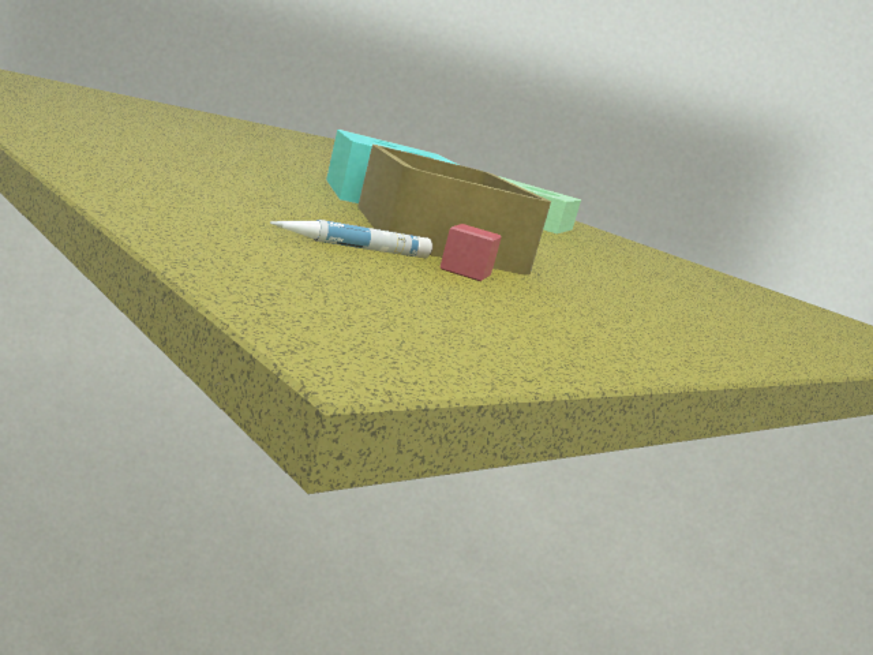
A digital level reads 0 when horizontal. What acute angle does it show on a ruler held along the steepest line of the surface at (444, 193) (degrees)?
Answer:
90
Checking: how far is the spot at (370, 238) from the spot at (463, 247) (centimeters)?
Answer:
5.7
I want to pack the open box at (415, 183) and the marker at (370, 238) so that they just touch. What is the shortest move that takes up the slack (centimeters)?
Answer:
0.8
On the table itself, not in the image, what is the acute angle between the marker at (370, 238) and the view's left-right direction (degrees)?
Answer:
27
